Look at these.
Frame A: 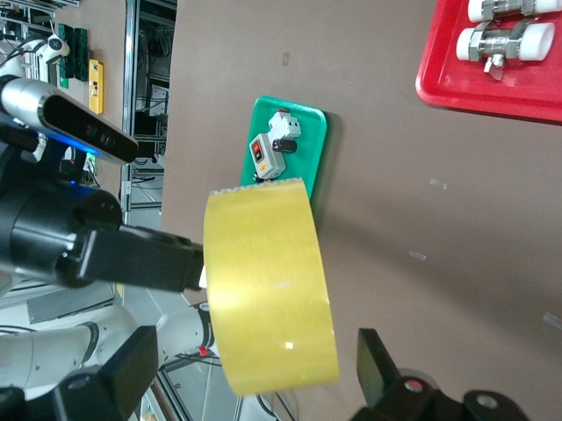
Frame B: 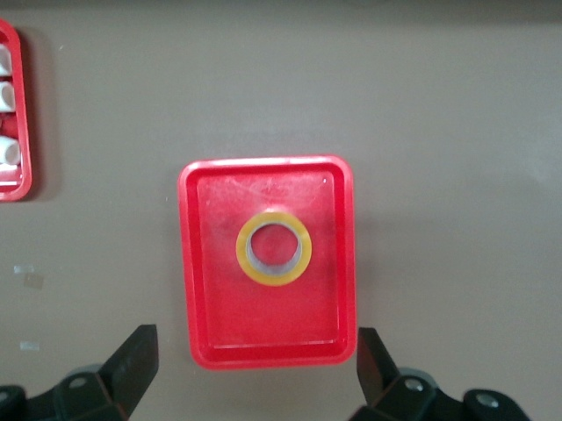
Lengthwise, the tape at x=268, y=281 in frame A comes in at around 10.2 centimeters.
